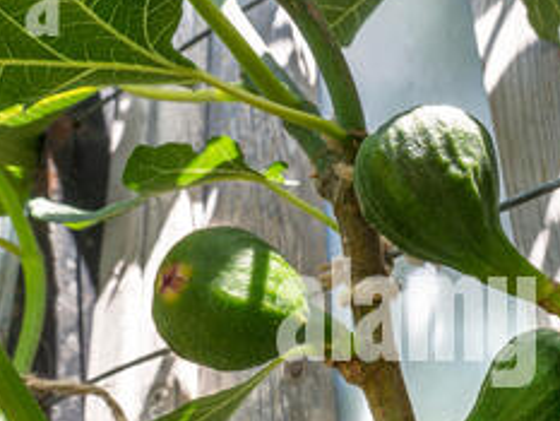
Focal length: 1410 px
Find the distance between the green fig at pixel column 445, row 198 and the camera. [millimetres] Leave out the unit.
329
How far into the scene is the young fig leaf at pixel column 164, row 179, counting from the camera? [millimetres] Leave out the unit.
407
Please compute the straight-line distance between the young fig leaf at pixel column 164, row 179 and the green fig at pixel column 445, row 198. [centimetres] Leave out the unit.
11.2
